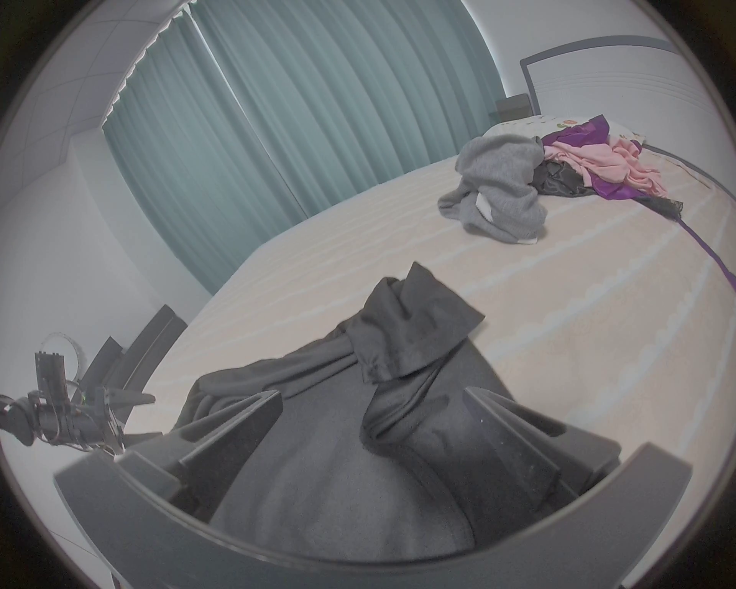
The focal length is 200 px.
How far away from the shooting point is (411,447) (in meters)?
0.112

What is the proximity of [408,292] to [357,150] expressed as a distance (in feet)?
4.533

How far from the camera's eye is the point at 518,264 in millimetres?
189

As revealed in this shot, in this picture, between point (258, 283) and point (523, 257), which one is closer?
point (523, 257)

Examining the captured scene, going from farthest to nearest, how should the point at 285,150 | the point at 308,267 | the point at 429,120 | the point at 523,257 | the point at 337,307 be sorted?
the point at 285,150
the point at 429,120
the point at 308,267
the point at 337,307
the point at 523,257

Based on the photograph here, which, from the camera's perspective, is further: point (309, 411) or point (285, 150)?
point (285, 150)

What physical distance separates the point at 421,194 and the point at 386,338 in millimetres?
502

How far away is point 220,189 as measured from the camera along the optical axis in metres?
1.283

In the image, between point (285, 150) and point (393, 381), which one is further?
point (285, 150)

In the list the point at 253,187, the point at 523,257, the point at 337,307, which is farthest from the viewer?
the point at 253,187

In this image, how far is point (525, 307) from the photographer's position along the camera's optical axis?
0.496ft

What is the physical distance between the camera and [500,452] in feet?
0.182

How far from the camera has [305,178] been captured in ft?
4.207

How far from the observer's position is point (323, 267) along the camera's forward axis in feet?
1.353

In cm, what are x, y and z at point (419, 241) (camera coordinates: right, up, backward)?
(8.7, 8.9, -32.1)

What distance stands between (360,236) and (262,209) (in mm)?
1388

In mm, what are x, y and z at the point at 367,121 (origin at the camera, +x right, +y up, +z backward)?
(3, 1121, -1035)

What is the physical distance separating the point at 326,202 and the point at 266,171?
0.514m

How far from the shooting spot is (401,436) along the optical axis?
120 millimetres

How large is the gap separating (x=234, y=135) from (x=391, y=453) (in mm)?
1857

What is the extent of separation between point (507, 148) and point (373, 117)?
1228 mm

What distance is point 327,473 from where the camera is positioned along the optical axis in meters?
0.118

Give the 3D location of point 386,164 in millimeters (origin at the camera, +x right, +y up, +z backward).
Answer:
(132, 897, -1214)
